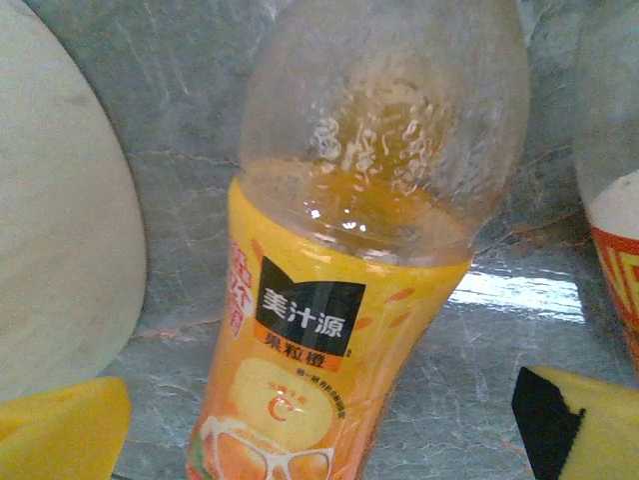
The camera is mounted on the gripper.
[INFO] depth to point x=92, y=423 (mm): 81
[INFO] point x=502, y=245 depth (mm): 125
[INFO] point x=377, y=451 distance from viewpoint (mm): 175
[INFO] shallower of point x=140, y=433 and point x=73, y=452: point x=73, y=452
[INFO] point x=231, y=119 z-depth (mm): 137
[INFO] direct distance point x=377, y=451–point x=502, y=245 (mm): 110
